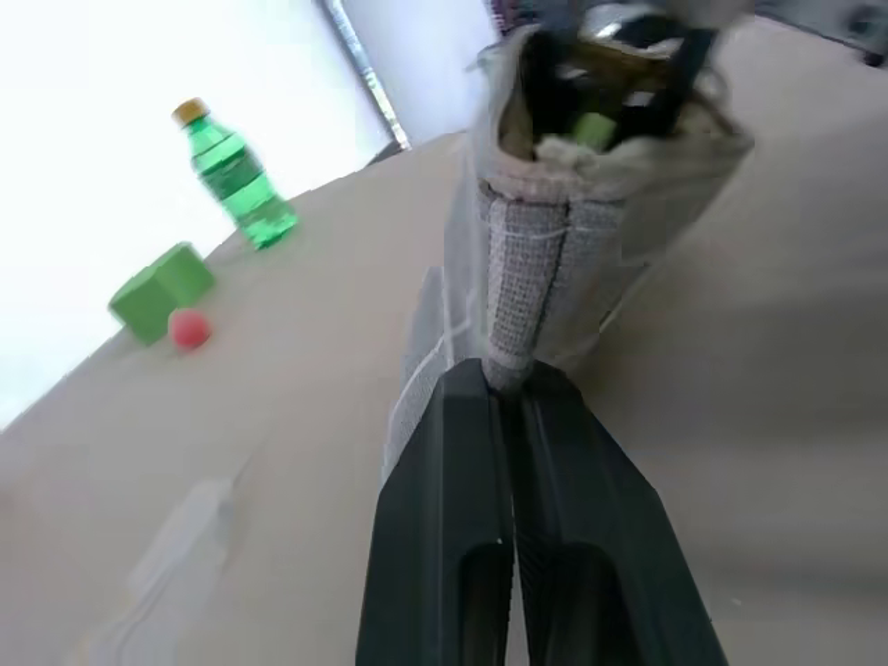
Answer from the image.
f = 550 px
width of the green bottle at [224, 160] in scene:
2.3 inches
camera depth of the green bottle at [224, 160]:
22.6 inches
